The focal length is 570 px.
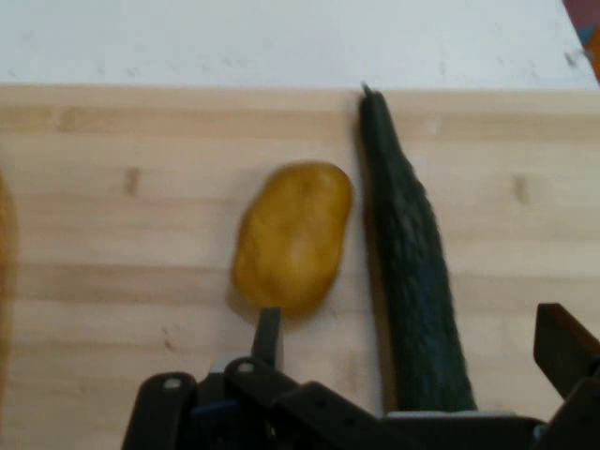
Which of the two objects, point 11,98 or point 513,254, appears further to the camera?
point 11,98

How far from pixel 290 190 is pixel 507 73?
21.5 centimetres

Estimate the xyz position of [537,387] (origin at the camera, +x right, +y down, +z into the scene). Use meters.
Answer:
(0.126, 0.087, 0.305)

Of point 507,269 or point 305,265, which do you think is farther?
point 507,269

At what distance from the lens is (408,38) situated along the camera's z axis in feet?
1.424

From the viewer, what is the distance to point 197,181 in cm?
36.8

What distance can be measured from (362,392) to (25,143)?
273mm

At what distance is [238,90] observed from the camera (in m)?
0.399

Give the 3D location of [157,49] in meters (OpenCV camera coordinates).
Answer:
(-0.109, -0.134, 0.436)

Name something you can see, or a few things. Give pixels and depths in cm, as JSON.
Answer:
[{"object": "long dark cucumber", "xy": [412, 282], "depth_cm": 29.5}, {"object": "brown potato", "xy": [292, 237], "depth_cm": 29.0}]

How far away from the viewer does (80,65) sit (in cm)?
43.1

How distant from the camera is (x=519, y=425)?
0.346 ft

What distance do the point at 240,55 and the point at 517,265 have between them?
9.80 inches

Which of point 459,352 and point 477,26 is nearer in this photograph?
point 459,352

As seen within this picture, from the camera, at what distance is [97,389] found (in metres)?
0.311

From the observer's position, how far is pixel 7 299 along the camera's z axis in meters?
0.335

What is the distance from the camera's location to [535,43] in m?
0.431

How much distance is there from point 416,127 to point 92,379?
0.831 feet
